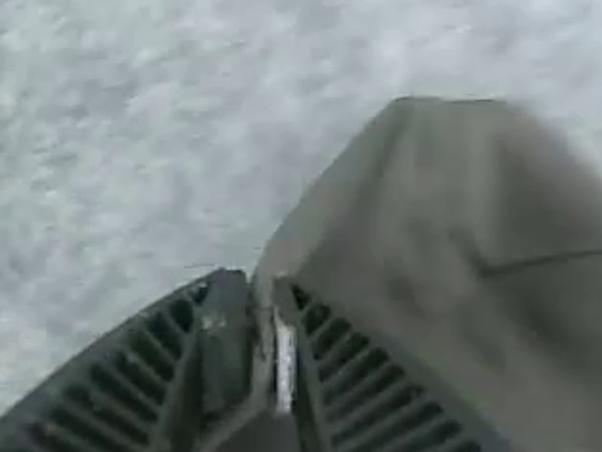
Who's closer to the camera, the spot at pixel <112, 29> or the spot at pixel <497, 43>? Reply in plain English.
The spot at pixel <112, 29>, I think.
Work out how far the spot at pixel <190, 274> is from the camera's viewpoint. Reply in plain English.
Estimated at 18.8 centimeters.
Find which of the spot at pixel <351, 439> and the spot at pixel <330, 133> lies farther from the camera. Reply in plain English.
It would be the spot at pixel <330, 133>.
Guess how far the spot at pixel <217, 338> is from the lens. Reply in plain English.
Roughly 12.2 centimeters from the viewpoint.
